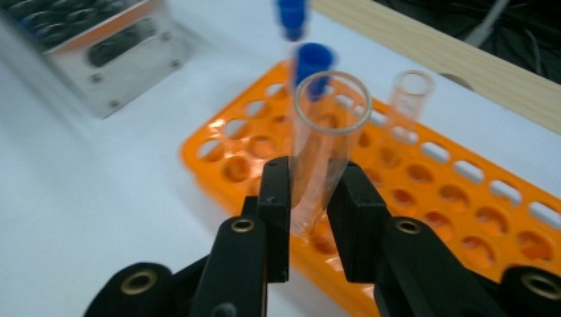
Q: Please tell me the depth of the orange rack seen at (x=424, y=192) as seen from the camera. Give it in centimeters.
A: Close to 17.0 cm.
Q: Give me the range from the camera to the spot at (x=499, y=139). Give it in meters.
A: Estimated at 0.245 m.
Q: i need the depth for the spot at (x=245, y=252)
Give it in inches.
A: Close to 2.4 in.
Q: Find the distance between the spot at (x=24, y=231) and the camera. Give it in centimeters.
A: Somewhere near 21.1 cm.
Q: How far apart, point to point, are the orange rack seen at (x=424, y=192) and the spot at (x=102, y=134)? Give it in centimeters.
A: ~26.1 cm
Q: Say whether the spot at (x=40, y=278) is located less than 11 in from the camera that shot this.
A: yes
